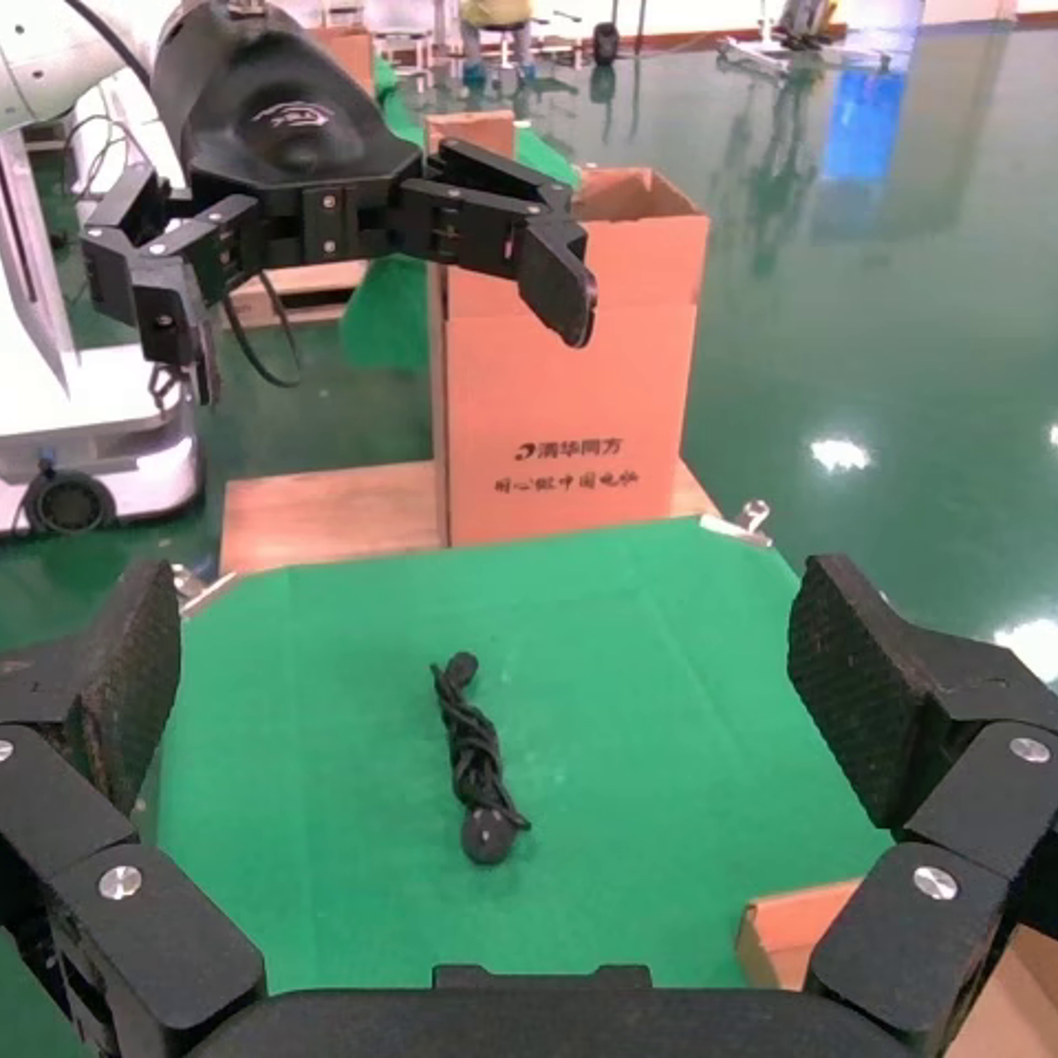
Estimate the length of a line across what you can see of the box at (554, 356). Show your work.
True size ≈ 42.0 cm
Endpoints: (432, 360), (690, 353)
Apparent size = √((690 - 432)² + (360 - 353)²) = 258 px
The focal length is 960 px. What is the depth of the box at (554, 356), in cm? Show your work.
Depth = focal length · true size / apparent size = 960 · 42.0 / 258 = 156.3 cm
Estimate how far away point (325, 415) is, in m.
2.73
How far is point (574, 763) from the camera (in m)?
0.74
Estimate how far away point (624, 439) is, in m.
1.65
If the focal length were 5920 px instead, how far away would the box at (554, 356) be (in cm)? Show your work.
Depth = focal length · true size / apparent size = 5920 · 42.0 / 258 = 963.7 cm
